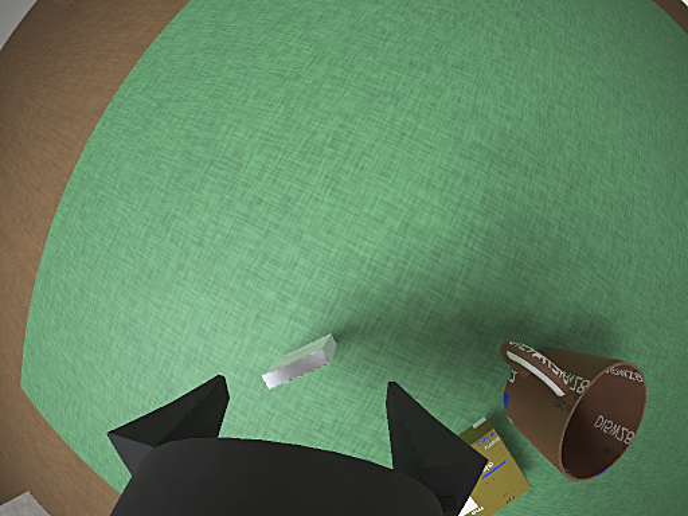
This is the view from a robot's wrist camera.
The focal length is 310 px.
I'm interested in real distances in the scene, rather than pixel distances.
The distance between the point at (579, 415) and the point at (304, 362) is 20.2 cm.
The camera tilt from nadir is 6°.
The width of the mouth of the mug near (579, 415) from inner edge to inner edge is 6.9 cm.
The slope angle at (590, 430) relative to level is 87°.
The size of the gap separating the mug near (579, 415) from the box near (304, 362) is 9.5 cm.
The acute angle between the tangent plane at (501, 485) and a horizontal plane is 0°.
